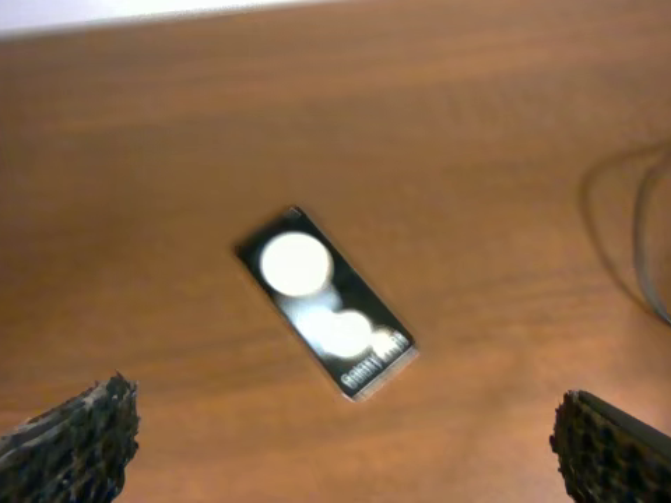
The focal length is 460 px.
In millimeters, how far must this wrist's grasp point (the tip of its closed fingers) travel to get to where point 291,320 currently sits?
285

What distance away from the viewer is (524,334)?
366mm

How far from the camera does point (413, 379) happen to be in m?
0.355

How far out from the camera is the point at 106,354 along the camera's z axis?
37.1 cm

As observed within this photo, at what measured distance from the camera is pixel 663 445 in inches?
2.70

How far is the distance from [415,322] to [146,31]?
43.7 cm

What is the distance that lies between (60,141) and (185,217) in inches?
6.29

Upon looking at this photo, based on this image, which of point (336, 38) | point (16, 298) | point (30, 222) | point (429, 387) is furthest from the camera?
point (336, 38)

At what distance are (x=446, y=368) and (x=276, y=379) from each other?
0.444 ft

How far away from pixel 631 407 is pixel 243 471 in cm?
30.0

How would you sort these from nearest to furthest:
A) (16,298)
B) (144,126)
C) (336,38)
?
(16,298) → (144,126) → (336,38)

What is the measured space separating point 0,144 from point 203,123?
0.654 ft

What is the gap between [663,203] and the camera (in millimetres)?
410

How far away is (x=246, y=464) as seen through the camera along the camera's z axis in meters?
0.335

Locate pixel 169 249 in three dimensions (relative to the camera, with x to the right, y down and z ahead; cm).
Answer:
(-14.6, -0.2, 40.7)

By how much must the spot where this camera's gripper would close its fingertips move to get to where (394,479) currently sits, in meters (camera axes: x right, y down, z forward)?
(0.040, 0.133, 0.232)

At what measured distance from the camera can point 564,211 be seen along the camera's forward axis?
0.410m

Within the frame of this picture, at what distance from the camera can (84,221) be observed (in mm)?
421

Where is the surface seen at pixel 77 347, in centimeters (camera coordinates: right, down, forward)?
(-20.9, 7.8, 37.4)

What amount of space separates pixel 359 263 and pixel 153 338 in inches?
7.16

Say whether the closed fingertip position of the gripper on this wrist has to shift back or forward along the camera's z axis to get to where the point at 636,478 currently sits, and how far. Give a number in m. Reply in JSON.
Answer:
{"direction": "back", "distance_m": 0.023}

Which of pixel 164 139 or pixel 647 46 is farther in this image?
pixel 647 46

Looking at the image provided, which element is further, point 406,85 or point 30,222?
point 406,85

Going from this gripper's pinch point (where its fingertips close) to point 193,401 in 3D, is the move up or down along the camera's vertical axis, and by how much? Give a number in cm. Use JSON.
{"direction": "down", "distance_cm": 8.2}

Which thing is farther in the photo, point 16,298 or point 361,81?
point 361,81

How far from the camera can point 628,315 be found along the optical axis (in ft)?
1.210

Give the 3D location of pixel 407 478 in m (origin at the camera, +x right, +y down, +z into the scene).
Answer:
(0.053, 0.166, 0.327)
